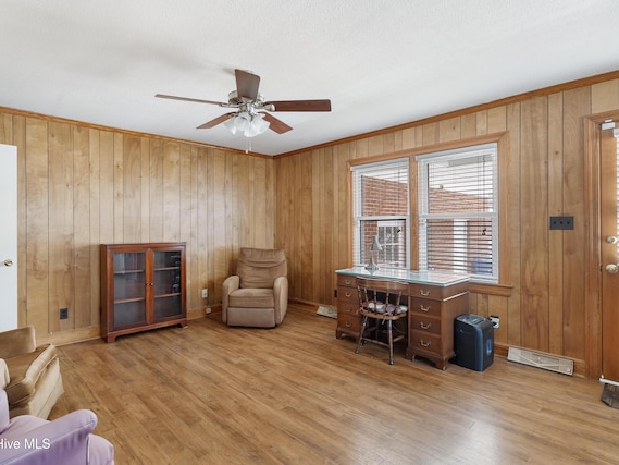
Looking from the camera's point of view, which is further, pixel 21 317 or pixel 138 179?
pixel 138 179

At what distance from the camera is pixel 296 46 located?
91.1 inches

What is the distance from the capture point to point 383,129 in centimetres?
426

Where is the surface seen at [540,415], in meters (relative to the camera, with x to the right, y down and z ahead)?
(1.57, 1.25, 2.33)

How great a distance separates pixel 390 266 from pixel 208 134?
294 cm

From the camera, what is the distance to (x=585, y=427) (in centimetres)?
219

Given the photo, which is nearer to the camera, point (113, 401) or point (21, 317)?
point (113, 401)

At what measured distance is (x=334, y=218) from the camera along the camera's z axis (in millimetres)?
4889

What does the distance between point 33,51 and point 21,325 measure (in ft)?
9.00

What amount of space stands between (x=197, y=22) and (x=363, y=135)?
2.84 metres

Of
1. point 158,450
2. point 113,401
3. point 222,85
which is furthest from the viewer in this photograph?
point 222,85

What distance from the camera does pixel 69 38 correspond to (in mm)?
2161

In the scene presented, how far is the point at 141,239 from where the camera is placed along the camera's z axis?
4338mm

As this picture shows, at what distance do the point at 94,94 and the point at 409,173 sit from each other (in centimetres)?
342

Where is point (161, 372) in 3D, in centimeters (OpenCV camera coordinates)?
(-133, 126, 296)

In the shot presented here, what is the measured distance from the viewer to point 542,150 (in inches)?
123

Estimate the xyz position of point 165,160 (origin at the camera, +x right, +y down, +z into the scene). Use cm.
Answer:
(-198, -99, 452)

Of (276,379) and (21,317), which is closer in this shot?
(276,379)

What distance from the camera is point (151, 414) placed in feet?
7.55

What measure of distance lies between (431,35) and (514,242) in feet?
6.96

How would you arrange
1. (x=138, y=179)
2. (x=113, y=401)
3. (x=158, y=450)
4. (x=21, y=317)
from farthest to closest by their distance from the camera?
(x=138, y=179), (x=21, y=317), (x=113, y=401), (x=158, y=450)

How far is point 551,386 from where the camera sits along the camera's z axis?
2.76 meters

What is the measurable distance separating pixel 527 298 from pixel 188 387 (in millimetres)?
3151
